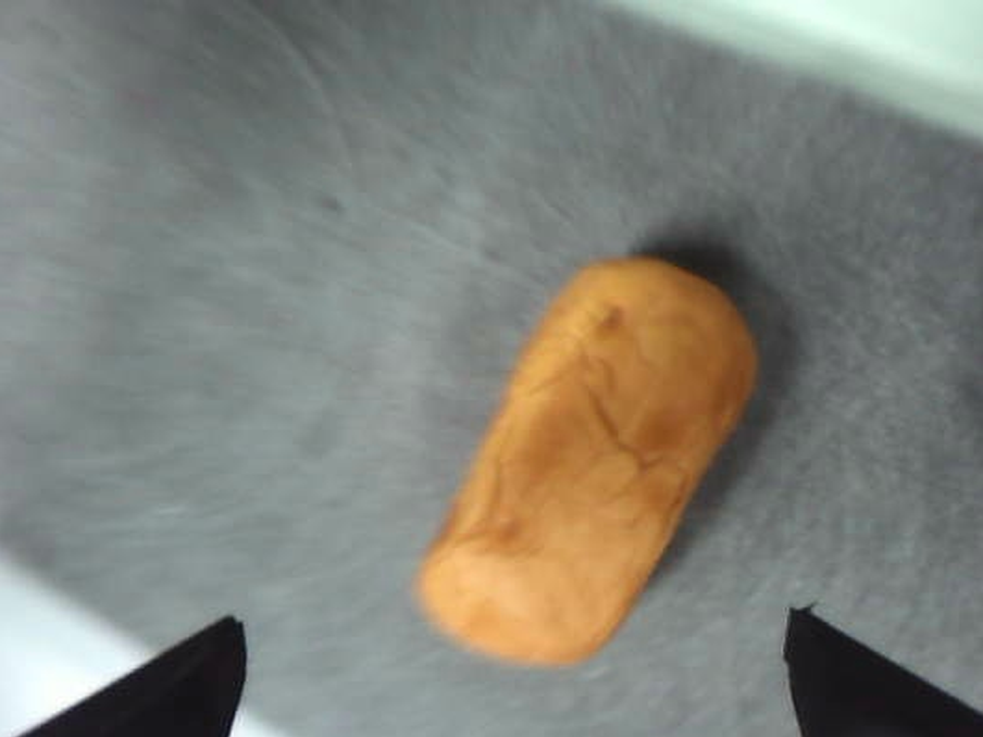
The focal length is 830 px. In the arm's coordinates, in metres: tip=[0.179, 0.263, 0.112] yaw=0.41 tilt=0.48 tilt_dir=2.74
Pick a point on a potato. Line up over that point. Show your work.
Potato: at (591, 463)
Where the gripper would land: (594, 585)
Gap right in the picture ≈ 0.000 m
Gap up in the picture ≈ 0.024 m
Picture right, in the arm's axes = (cos(yaw), sin(yaw)) = (cos(0.41), sin(0.41)) = (0.917, 0.399)
Picture up, in the arm's axes = (-sin(yaw), cos(yaw)) = (-0.399, 0.917)
Move = gap right × picture right + gap up × picture up = 0.000 × (0.917, 0.399) + 0.024 × (-0.399, 0.917) = (-0.010, 0.022) m
Goal = tip + move = (0.179, 0.263) + (-0.010, 0.022) = (0.169, 0.285) m
Distance to move = √((-0.010)² + 0.022²) = 0.024 m
Lined up to begin with (within 0.02 m)? 0.024 ≥ 0.02, so no
